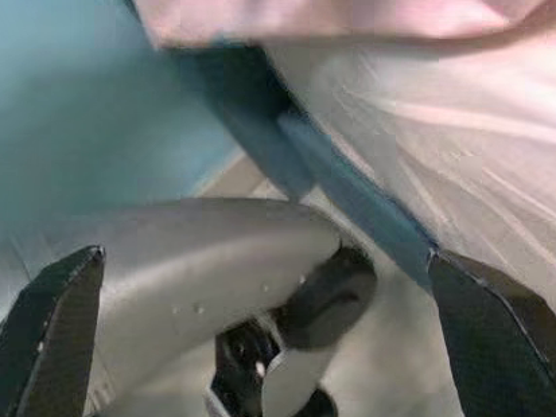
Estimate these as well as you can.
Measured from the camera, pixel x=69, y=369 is 84 mm away.
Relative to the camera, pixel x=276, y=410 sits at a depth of 469 mm.
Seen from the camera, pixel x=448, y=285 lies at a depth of 110 mm.
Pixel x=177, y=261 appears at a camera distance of 271 mm.
